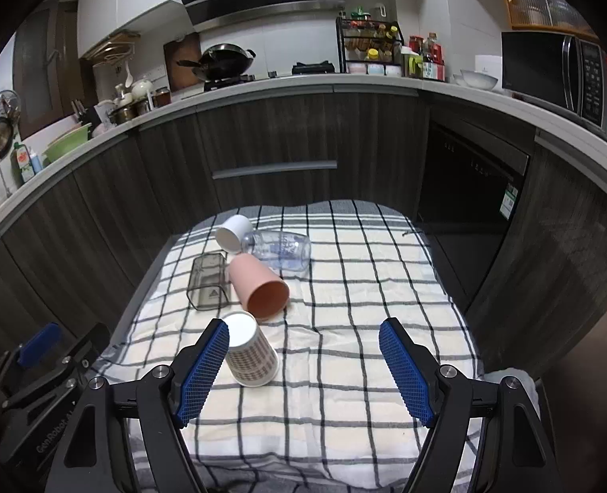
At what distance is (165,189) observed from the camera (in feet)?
3.78

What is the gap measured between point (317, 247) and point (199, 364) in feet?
1.44

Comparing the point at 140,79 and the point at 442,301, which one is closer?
the point at 442,301

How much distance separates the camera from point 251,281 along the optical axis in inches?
13.94

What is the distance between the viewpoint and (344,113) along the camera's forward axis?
2.955ft

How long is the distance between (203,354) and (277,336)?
0.28 metres

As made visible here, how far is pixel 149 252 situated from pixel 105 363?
1.00 meters

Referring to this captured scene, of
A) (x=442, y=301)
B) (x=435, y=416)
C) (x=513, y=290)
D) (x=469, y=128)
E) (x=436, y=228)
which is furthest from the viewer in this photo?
(x=436, y=228)

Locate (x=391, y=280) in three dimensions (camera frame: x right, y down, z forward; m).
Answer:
(0.157, 0.060, 0.418)

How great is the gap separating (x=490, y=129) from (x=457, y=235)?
1.339 ft

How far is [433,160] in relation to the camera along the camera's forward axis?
881mm

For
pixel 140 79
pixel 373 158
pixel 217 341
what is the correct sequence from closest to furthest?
pixel 217 341
pixel 373 158
pixel 140 79

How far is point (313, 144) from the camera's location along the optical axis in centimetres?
100.2

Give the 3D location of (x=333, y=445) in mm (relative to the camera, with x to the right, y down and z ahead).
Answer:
(36, 233, 217)

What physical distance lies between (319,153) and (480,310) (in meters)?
0.88

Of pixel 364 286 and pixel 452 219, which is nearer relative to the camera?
pixel 364 286

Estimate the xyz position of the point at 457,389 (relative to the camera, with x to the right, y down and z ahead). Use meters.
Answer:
(0.051, 0.047, 0.059)

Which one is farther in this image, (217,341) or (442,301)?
(442,301)

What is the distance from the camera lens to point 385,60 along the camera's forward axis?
38.37 inches

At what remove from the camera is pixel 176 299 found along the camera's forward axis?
42.3 centimetres

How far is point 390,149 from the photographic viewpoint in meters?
0.98

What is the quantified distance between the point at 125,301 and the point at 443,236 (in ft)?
4.70

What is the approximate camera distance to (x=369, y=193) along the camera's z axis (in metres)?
1.13
